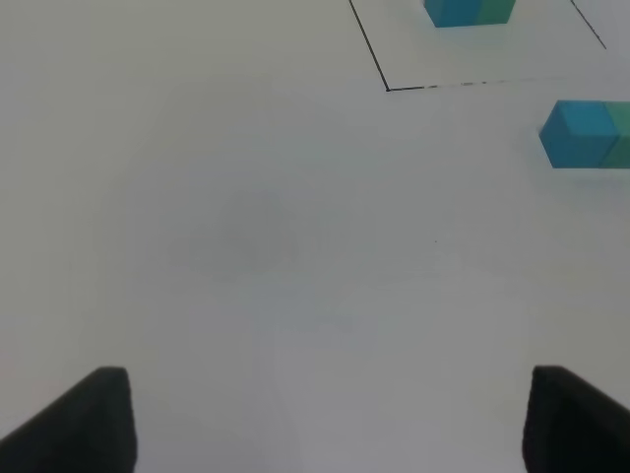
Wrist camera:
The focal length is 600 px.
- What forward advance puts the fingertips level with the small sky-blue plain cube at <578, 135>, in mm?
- approx. 369 mm
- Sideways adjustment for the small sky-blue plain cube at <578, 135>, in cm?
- right 20.3 cm
